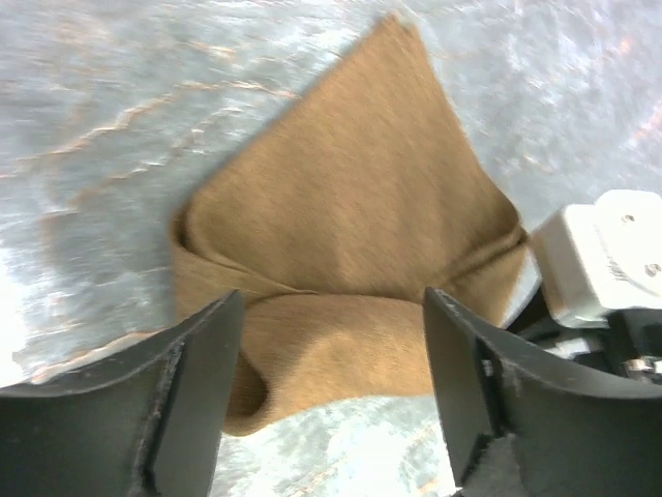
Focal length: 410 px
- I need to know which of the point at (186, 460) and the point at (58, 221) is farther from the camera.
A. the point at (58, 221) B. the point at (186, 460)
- A
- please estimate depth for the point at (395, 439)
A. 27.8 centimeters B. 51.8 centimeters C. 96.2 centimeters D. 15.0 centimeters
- A
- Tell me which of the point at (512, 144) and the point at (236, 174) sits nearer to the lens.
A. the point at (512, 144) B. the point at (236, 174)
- B
